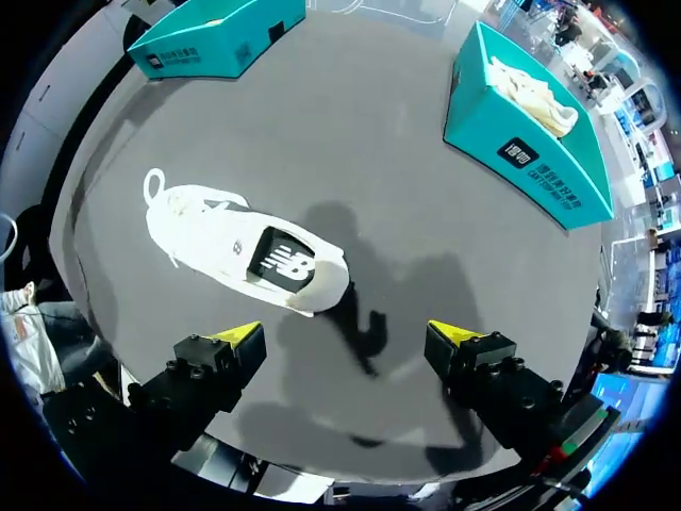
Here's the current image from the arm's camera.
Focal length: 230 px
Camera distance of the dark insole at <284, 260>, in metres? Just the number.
0.23
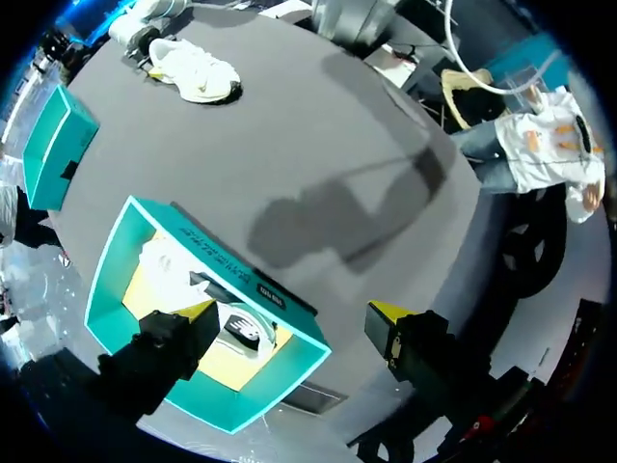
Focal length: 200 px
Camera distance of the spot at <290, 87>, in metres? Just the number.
0.39
